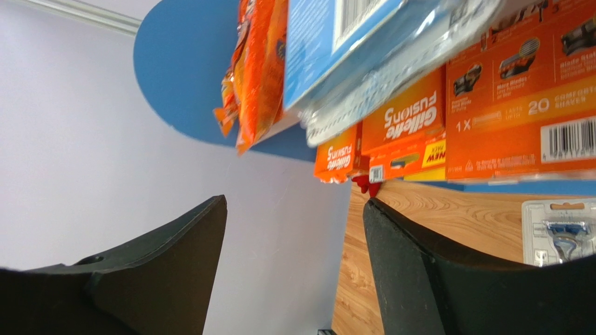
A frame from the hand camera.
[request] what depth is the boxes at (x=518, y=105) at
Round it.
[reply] 16 cm
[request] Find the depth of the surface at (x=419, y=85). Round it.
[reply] 24 cm
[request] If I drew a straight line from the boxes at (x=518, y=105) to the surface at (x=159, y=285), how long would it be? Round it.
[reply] 19 cm
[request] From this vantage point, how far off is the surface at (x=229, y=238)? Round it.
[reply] 80 cm
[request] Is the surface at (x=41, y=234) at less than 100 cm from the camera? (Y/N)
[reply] Y
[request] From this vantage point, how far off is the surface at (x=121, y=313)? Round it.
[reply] 6 cm
